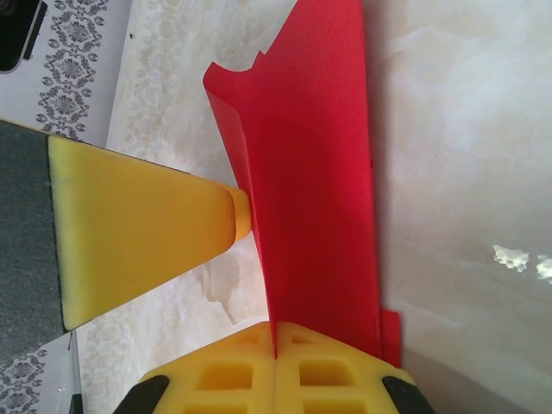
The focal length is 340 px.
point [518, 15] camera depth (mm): 68
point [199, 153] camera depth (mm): 199
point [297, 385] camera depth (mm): 60
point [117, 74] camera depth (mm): 561
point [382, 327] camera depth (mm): 82
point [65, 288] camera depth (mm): 63
